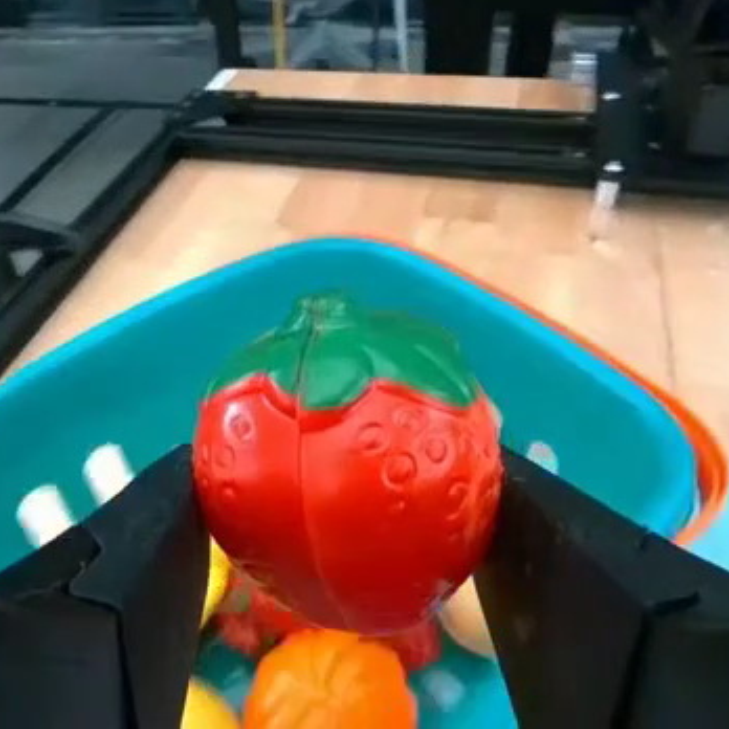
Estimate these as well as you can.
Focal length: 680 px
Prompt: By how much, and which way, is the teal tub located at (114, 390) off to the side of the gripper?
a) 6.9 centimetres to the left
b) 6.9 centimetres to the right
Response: a

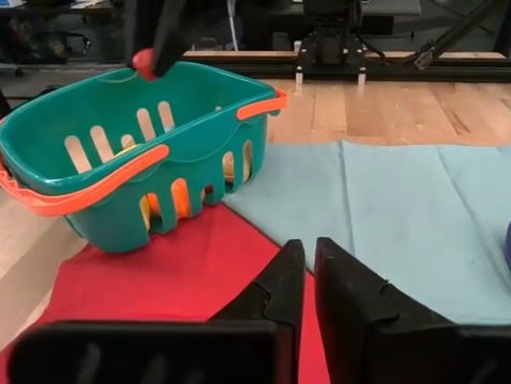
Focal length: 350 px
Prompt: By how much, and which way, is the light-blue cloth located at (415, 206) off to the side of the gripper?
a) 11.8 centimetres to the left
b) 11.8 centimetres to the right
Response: b

